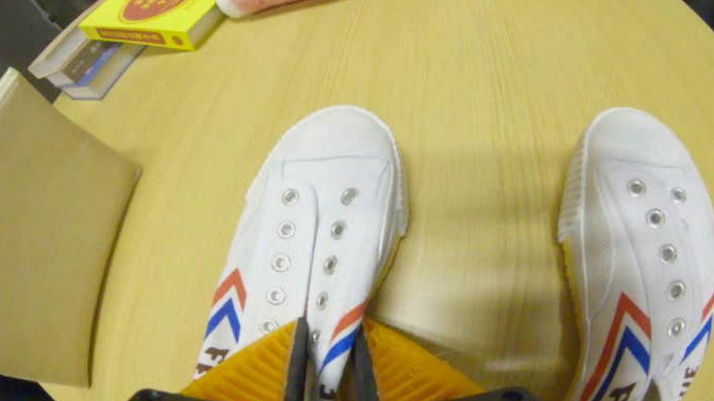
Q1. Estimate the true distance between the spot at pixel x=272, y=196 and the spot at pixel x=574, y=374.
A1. It comes to 19.4 cm.

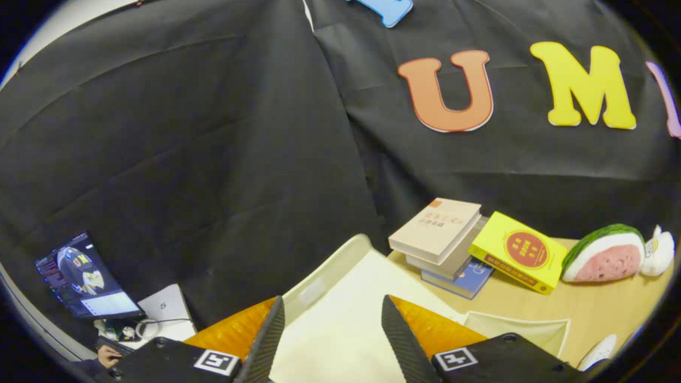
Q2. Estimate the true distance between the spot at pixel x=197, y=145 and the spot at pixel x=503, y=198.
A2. It comes to 105.9 cm.

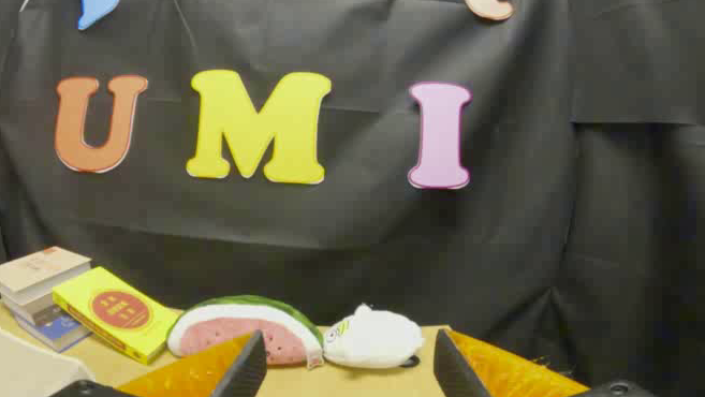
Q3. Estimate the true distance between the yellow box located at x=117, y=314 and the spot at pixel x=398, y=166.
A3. It comes to 76.9 cm.

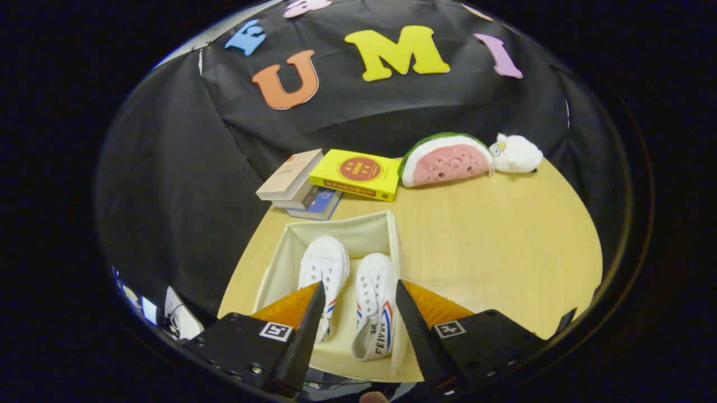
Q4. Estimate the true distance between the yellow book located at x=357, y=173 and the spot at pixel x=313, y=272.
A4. It comes to 36.9 cm.

